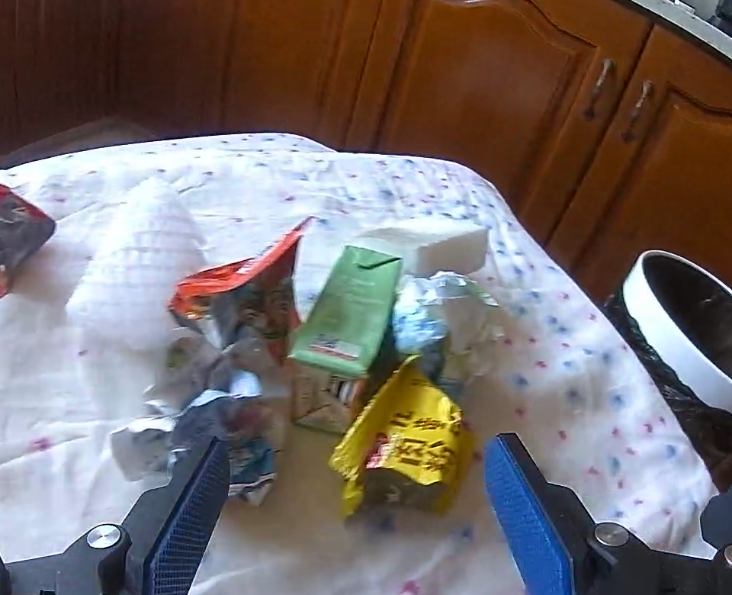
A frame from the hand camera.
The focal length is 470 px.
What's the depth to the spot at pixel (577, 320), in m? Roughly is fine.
That's 0.36m.
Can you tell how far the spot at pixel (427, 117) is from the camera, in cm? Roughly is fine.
About 91cm.
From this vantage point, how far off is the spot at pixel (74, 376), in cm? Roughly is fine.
Estimated at 22cm.
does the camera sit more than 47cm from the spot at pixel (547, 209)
yes
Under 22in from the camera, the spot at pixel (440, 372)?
yes
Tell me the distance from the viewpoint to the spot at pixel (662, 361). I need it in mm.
About 338mm.
